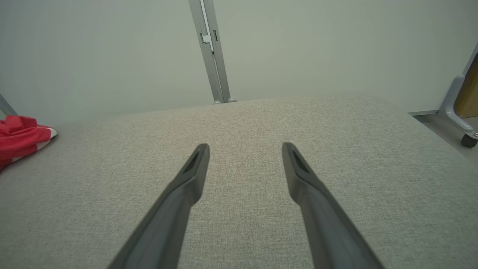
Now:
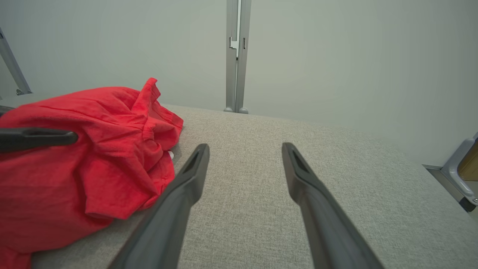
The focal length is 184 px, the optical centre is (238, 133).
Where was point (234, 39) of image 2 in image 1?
[205, 33]
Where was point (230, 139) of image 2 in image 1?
[215, 128]
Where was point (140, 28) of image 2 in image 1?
[114, 45]
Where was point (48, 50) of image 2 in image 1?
[36, 88]
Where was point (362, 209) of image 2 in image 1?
[340, 161]
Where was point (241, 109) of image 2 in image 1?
[229, 99]
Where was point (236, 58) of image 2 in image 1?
[212, 52]
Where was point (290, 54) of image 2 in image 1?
[262, 34]
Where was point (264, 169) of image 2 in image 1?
[248, 147]
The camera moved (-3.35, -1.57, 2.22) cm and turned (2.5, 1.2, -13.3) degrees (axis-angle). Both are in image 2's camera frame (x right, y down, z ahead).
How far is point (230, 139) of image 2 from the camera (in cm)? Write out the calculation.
Same point in image 1: (215, 128)
Lens distortion: small
Without the rotation = (215, 128) rotated by (-2.5, -1.2, 13.3) degrees = (212, 130)
Shift in x = 212 - 230 = -18 px
Pixels from centre = 212 - 238 = -26 px
Depth = (focal length * move right - pixels from centre * move ahead) / shift = (184 * (-3.35) - (-26) * 2.22) / (-18) = (-616.4 - (-57.72)) / (-18) = -558.68 / (-18) = 31.0 cm
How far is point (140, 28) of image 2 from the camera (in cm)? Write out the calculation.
Same point in image 1: (114, 45)
Lens distortion: small
Without the rotation = (114, 45) rotated by (-2.5, -1.2, 13.3) degrees = (134, 27)
Shift in x = 134 - 140 = -6 px, too small to triangulate
Depth by eye ~ 60.7 cm
